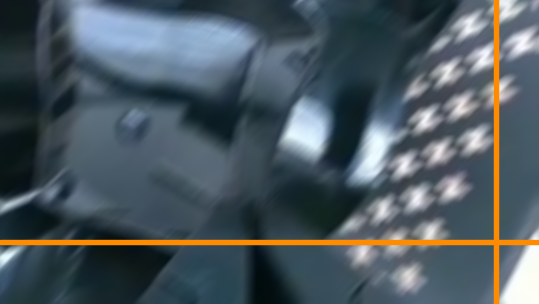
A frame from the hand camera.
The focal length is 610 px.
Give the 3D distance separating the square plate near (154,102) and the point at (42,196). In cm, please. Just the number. 4
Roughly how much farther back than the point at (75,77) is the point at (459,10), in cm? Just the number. 7
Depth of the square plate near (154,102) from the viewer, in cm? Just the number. 12
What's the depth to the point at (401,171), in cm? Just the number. 20
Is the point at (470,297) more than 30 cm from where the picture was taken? no
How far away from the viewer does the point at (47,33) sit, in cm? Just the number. 12
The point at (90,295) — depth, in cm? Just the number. 12
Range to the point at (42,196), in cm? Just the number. 13
